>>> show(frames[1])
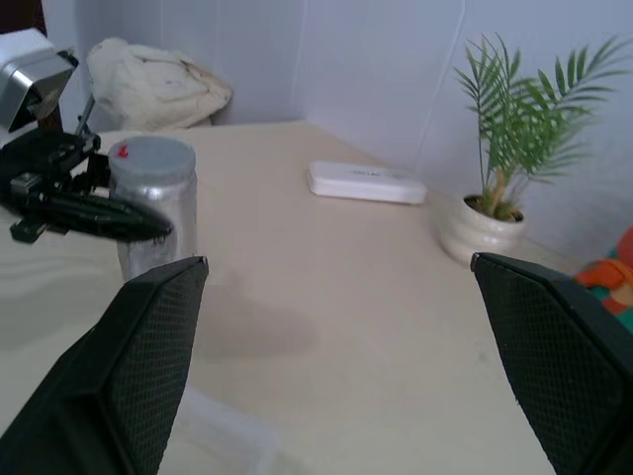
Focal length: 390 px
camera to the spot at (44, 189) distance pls Somewhere near 9.4 in.
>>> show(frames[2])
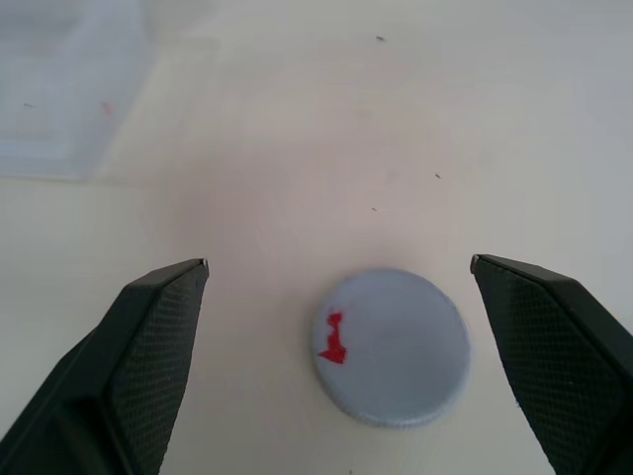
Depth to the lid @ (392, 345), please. Close to 4.8 in.
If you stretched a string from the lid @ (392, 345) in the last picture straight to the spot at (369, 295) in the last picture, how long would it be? About 0.8 in.
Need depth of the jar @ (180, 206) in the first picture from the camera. It's about 11.0 in away.
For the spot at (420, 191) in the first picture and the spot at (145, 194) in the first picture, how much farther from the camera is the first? 16.6 in, approximately.
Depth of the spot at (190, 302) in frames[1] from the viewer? The spot at (190, 302) in frames[1] sits about 3.5 in away.
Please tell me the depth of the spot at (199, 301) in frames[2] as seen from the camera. The depth is 3.7 in.
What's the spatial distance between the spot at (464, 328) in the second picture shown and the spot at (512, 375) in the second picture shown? My estimate is 1.7 in.
